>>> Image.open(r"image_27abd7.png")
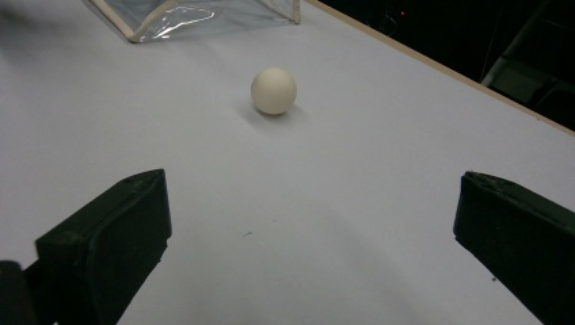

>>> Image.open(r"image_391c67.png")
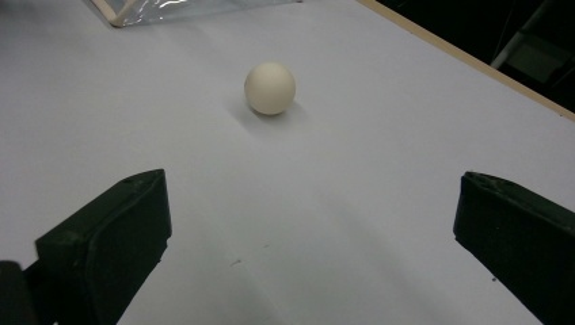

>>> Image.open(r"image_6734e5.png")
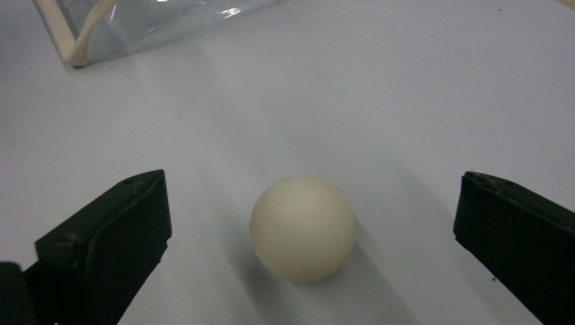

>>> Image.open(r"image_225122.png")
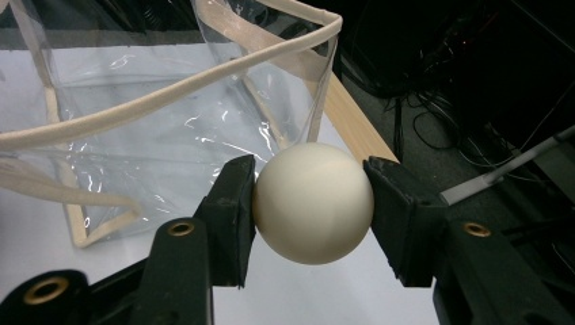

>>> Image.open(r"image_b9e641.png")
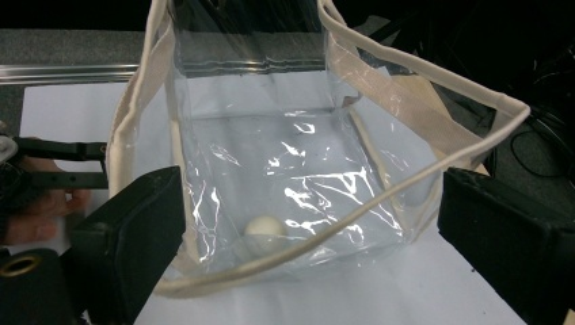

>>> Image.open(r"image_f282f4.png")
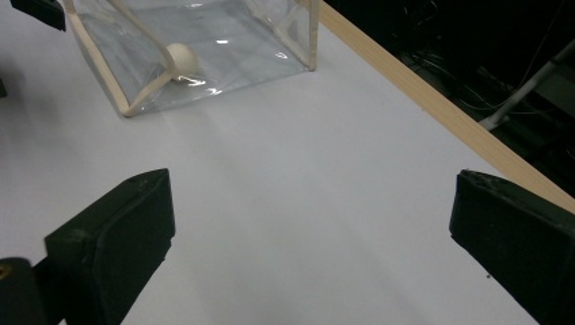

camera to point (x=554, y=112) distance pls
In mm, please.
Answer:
1388 mm
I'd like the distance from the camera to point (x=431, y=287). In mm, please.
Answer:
245 mm
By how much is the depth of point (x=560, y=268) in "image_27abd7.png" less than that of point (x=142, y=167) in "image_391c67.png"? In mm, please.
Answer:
122 mm
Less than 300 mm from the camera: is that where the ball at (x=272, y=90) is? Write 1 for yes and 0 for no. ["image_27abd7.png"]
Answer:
1
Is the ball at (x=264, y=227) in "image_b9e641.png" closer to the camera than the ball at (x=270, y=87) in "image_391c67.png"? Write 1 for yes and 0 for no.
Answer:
0
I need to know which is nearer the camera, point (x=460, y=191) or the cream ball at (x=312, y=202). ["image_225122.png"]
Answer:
The cream ball at (x=312, y=202)
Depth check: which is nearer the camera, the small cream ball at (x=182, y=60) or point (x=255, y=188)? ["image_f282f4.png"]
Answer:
Point (x=255, y=188)
